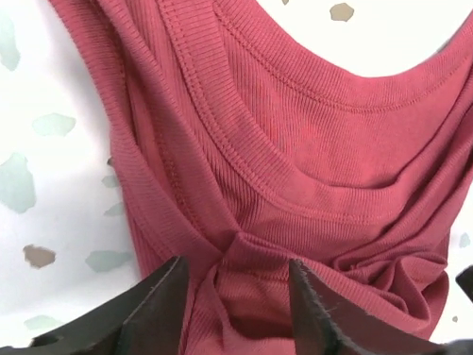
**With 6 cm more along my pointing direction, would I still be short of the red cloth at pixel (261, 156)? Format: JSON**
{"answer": false}

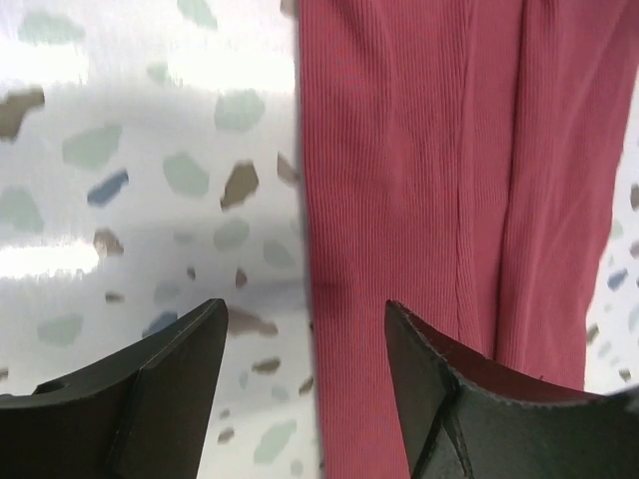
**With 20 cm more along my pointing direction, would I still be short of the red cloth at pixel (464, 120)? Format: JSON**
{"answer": false}

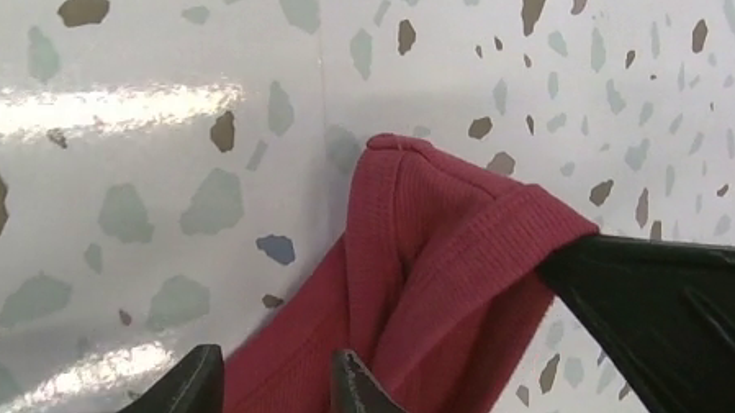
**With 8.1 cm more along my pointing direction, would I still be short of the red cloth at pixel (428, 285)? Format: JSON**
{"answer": false}

